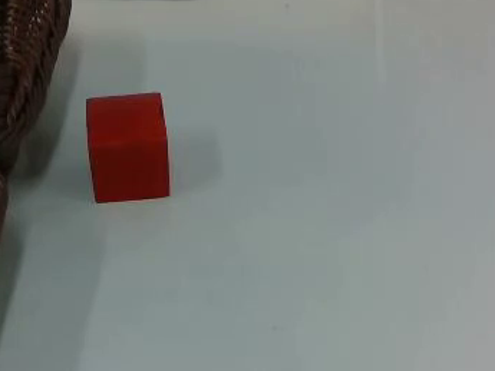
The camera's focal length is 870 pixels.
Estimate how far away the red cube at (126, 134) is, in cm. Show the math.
Real size ~ 6.6 cm
Edge pixels: (124, 96), (131, 199)
Size in the image = sqrt((131 - 124)**2 + (199 - 96)**2) = 103 px
Distance = focal length * real size / size in the image = 870 * 6.6 / 103 = 55.7 cm
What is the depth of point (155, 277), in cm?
53.1
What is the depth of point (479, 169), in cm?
57.8
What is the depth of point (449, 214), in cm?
55.3
